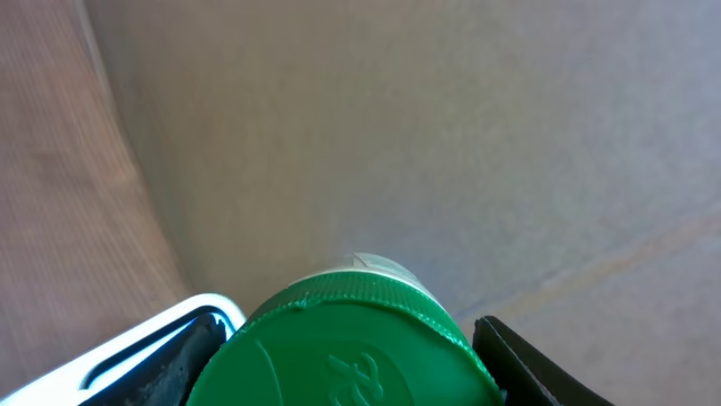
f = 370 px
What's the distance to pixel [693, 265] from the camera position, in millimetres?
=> 177
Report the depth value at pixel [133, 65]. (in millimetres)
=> 388
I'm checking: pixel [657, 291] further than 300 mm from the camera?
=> nope
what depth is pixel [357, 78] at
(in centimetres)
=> 26.3
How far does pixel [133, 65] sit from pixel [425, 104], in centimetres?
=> 33.1
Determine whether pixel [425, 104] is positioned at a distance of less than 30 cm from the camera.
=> yep
